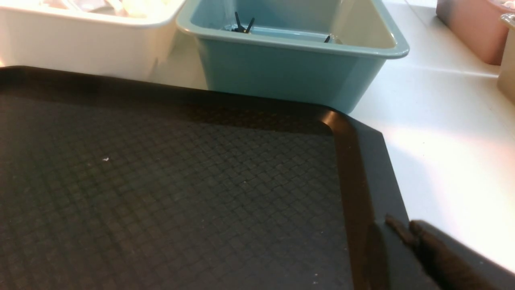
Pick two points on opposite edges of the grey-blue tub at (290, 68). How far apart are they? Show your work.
Physical size ≈ 19.6 cm
Opposite edges: (200, 56), (402, 56)
Size in the image = 402 - 200 = 202 px
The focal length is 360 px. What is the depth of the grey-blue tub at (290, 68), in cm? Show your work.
Depth = focal length * physical size / size in the image = 360 * 19.6 / 202 = 34.9 cm
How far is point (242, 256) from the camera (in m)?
0.261
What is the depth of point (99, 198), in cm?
29.0
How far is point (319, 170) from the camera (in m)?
0.339
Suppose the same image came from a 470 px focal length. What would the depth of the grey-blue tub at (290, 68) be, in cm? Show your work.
Depth = focal length * physical size / size in the image = 470 * 19.6 / 202 = 45.6 cm
